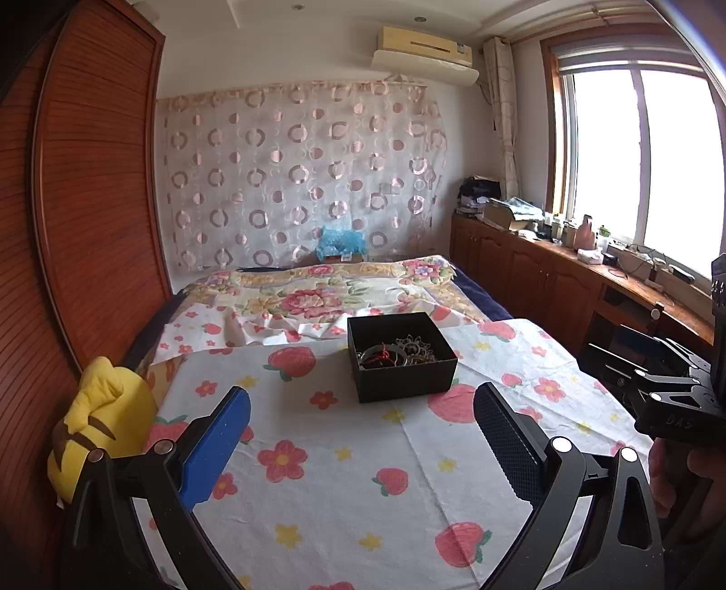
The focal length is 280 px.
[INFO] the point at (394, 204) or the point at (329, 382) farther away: point at (394, 204)
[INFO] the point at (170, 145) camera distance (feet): 4.9
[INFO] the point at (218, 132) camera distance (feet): 5.1
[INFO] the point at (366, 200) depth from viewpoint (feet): 6.9
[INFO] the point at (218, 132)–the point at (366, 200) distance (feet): 4.3
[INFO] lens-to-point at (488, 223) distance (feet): 6.0
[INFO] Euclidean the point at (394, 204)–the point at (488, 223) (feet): 2.5
